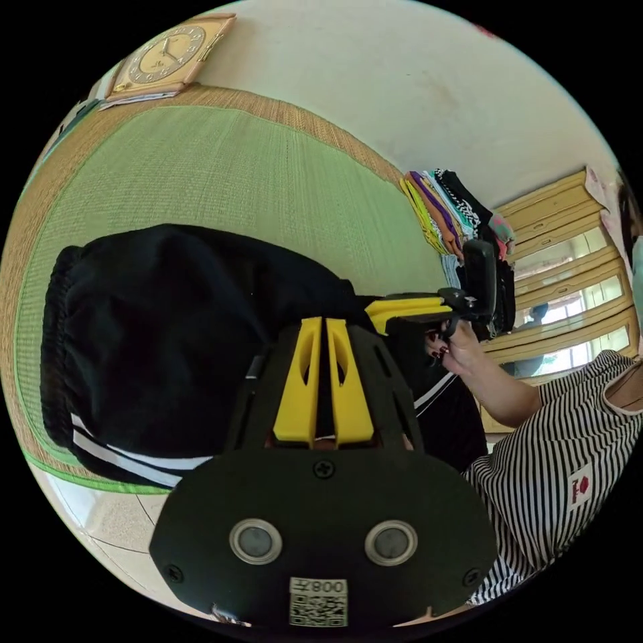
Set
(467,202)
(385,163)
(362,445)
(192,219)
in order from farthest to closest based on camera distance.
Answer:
(385,163) → (467,202) → (192,219) → (362,445)

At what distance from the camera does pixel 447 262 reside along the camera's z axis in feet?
2.46

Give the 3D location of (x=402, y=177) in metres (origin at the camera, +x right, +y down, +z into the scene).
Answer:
(0.456, -0.873, 0.832)

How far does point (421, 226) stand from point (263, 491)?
0.99 m

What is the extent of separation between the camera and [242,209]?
0.897 ft

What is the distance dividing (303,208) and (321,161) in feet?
0.84

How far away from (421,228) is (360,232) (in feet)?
1.69

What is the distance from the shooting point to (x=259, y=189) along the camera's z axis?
30.0 cm

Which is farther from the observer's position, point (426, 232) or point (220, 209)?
point (426, 232)

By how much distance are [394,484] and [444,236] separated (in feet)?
3.15

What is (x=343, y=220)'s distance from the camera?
0.41m

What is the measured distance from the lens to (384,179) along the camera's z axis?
659mm

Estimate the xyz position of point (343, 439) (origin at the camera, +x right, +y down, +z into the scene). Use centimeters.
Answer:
(0.7, 4.0, 6.1)

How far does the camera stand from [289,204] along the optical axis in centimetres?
33.3

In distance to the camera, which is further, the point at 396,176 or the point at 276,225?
the point at 396,176

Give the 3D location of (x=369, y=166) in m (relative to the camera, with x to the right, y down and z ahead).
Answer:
(0.194, -0.687, 0.612)

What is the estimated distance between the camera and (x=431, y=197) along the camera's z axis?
2.245ft

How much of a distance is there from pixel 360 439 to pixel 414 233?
0.82m

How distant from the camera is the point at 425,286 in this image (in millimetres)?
578

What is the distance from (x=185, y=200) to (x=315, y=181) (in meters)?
0.32

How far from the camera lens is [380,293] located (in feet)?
1.39

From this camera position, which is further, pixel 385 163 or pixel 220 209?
pixel 385 163

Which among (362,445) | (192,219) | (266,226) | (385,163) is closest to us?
(362,445)
